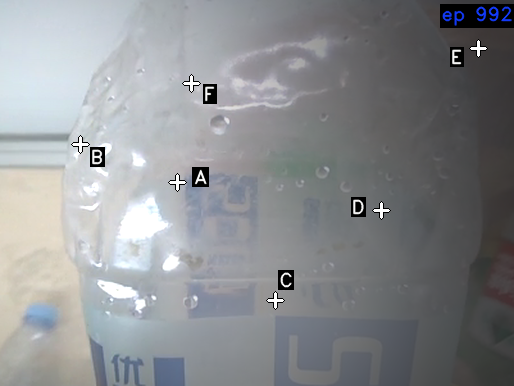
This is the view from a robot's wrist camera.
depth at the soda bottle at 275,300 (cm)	5.9
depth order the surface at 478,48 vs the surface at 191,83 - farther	surface at 478,48
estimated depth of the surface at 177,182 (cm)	6.4
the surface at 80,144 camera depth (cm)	7.4
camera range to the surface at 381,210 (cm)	6.3
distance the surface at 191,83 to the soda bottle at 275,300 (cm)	3.3
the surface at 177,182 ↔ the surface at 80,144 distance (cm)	2.0
